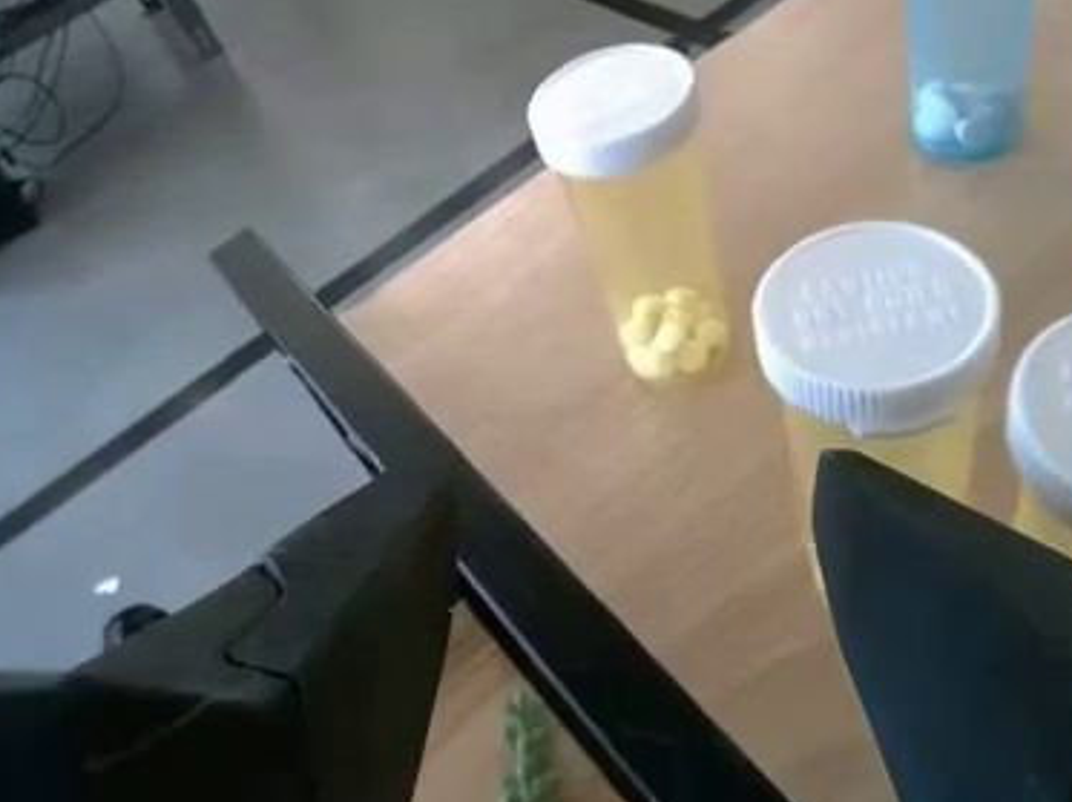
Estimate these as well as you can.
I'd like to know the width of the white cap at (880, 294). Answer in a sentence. It measures about 2.7 cm.
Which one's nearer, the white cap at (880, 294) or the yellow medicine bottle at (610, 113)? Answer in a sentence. The white cap is closer.
